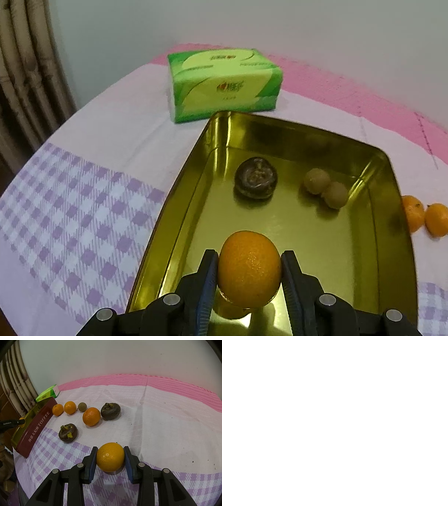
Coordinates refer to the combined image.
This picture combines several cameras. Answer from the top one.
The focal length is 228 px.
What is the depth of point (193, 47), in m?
0.422
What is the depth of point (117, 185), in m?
0.193
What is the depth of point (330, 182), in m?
0.201
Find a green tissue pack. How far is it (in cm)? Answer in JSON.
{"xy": [224, 85], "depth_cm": 23.5}
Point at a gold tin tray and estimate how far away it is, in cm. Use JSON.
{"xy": [400, 242], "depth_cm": 14.8}
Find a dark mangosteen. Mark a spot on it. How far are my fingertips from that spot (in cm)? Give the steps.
Where the fingertips would meet: at (247, 256), depth ~ 13.1 cm
Dark mangosteen: at (255, 177), depth ~ 19.2 cm
Forward = object depth - fingertip depth = 19.2 - 13.1 = 6.1 cm
Right of the fingertips ~ 0.6 cm
Down from the fingertips ~ -5.1 cm
Straight-line distance = sqrt(forward**2 + right**2 + down**2) = sqrt(6.1**2 + 0.6**2 + (-5.1)**2) = 8.0 cm
